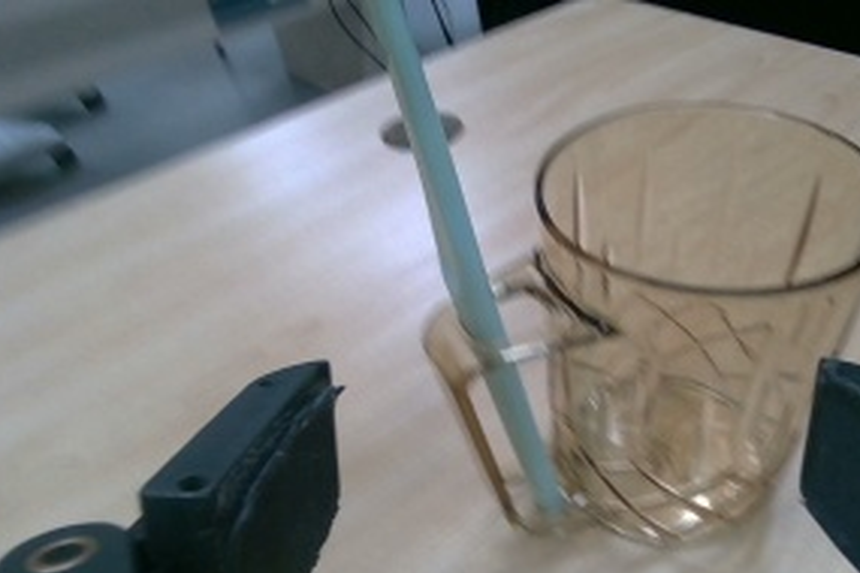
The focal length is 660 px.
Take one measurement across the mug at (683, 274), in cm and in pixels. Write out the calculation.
Real span ≈ 11.9 cm
Edge pixels: (582, 506), (757, 108)
Span in pixels = √((757 − 582)² + (506 − 108)²) = 435 px
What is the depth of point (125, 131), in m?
1.69
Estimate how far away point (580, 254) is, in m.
0.14
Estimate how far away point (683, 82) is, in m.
0.41
